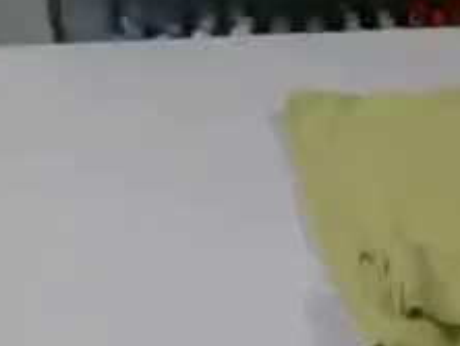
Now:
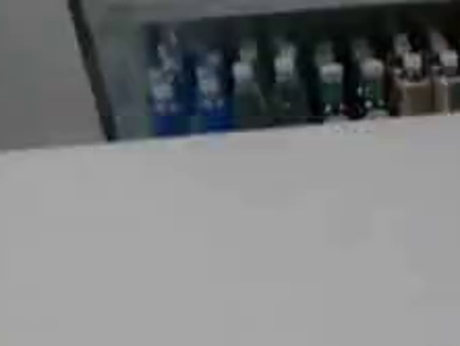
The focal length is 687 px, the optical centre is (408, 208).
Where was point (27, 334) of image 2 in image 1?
[9, 151]
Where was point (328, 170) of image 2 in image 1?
[262, 64]
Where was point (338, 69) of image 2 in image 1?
hidden
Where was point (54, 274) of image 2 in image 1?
[30, 119]
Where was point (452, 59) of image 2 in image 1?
hidden
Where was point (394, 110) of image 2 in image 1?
hidden
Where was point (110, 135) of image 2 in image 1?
hidden
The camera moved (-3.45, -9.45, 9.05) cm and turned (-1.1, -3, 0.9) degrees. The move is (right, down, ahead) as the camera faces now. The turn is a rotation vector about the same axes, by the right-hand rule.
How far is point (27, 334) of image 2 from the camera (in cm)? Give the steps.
Match in image 1: (9, 151)
Lens distortion: small
Corrected for the turn = (9, 151) rotated by (1.1, 3, -0.9) degrees = (54, 145)
Disparity in y = 145 - 334 = -189 px
Pixels from centre = 145 - 208 = -63 px
Depth = (focal length * move down - pixels from centre * move ahead) / disparity = (687 * (-9.45) - (-63) * 9.05) / (-189) = (-6492.15 - (-570.15)) / (-189) = -5922 / (-189) = 31.3 cm
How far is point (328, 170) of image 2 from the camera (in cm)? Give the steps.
Match in image 1: (262, 64)
Lens distortion: small
Corrected for the turn = (262, 64) rotated by (1.1, 3, -0.9) degrees = (296, 54)
Disparity in y = 54 - 170 = -116 px
Pixels from centre = 54 - 208 = -154 px
Depth = (focal length * move down - pixels from centre * move ahead) / disparity = (687 * (-9.45) - (-154) * 9.05) / (-116) = (-6492.15 - (-1393.7)) / (-116) = -5098.45 / (-116) = 44.0 cm
